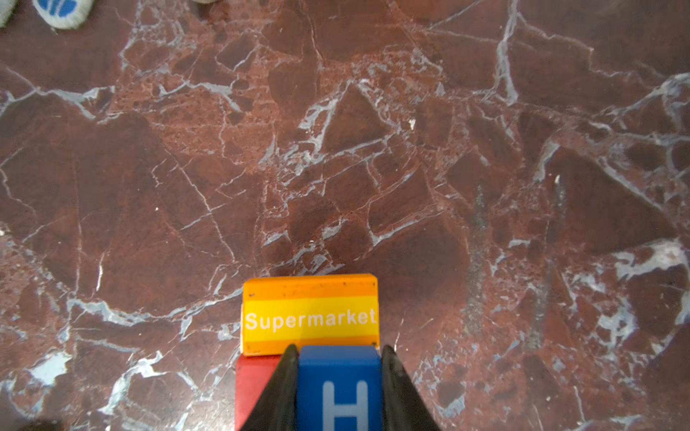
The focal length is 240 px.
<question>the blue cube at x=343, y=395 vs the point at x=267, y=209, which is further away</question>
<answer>point at x=267, y=209</answer>
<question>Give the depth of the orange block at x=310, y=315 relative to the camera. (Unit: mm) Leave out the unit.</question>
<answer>102</answer>
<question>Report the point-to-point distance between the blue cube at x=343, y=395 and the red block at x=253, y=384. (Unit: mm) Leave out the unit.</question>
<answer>40</answer>
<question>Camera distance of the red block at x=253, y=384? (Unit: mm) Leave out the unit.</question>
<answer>99</answer>
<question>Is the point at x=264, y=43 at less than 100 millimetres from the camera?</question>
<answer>No.</answer>
